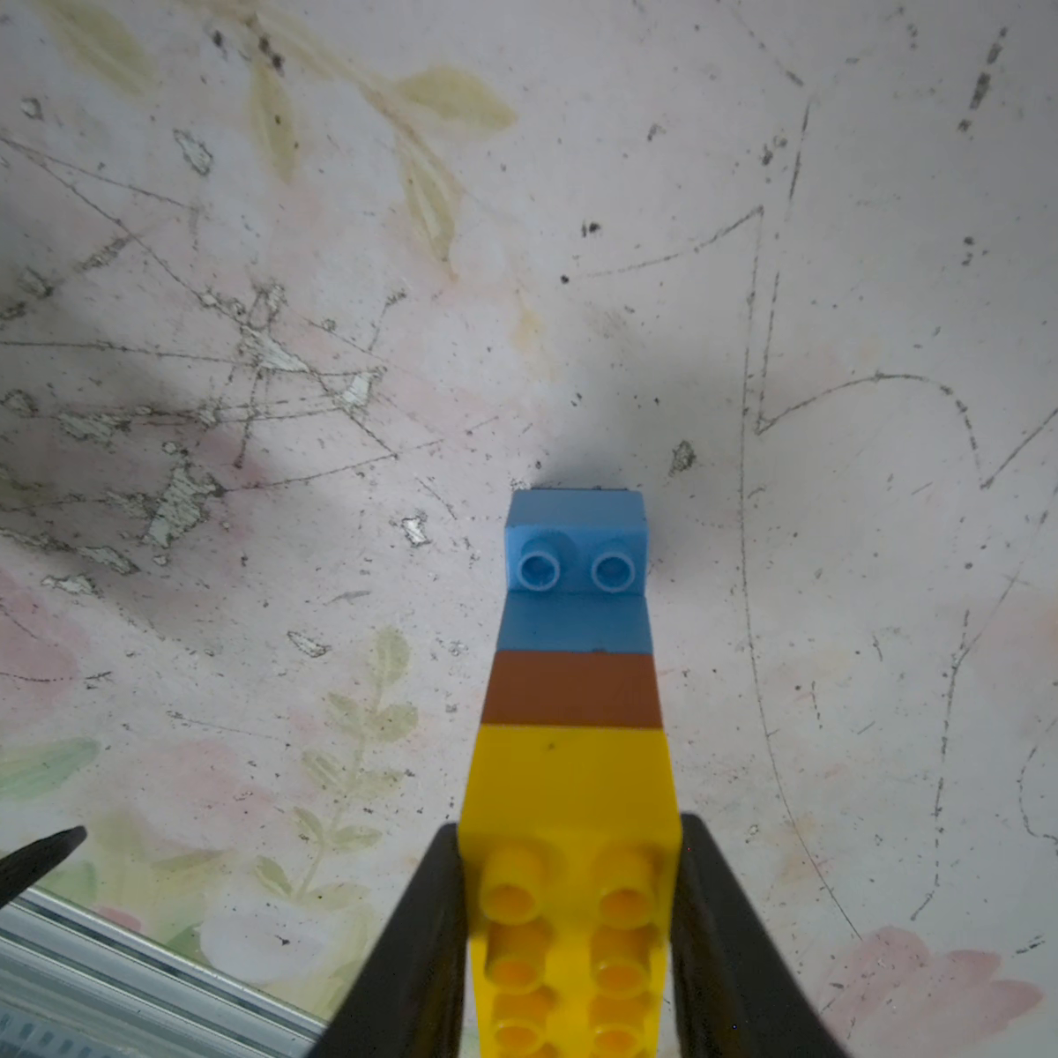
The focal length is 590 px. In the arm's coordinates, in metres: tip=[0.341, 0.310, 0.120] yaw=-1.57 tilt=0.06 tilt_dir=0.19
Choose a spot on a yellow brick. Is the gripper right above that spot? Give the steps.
Yellow brick: at (573, 787)
Where the gripper would land: (564, 857)
Gap right in the picture ≈ 0.001 m
Gap up in the picture ≈ 0.014 m
Picture right, in the arm's axes = (cos(yaw), sin(yaw)) = (cos(-1.57), sin(-1.57)) = (0.001, -1.000)
Picture up, in the arm's axes = (-sin(yaw), cos(yaw)) = (1.000, 0.001)
Move = gap right × picture right + gap up × picture up = 0.001 × (0.001, -1.000) + 0.014 × (1.000, 0.001) = (0.014, -0.001) m
Target = tip + move = (0.341, 0.310) + (0.014, -0.001) = (0.355, 0.309) m
Distance to move = √(0.014² + (-0.001)²) = 0.014 m
Lined up (within 0.02 m)? 0.014 < 0.02, so yes
